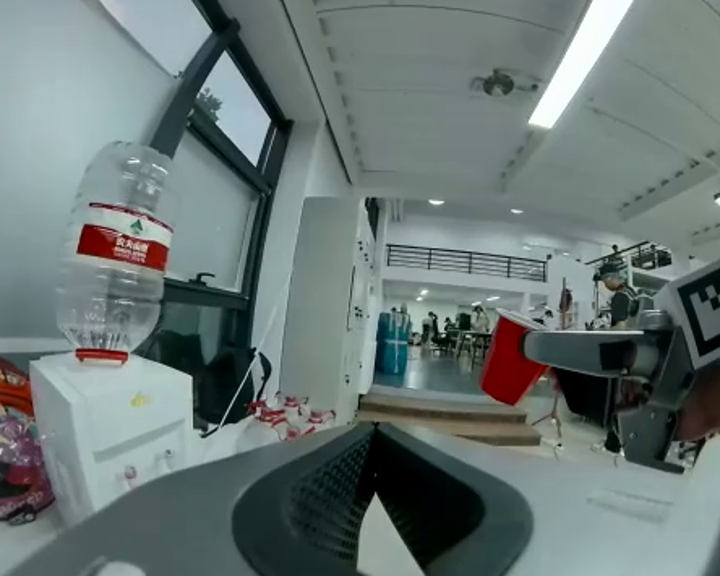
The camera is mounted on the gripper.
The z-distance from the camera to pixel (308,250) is 1.6 m.
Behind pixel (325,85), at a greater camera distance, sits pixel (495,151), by 0.6 m.
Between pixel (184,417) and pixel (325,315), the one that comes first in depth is pixel (184,417).
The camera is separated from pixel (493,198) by 2.6 m.
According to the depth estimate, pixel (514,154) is 2.2 m from the camera.
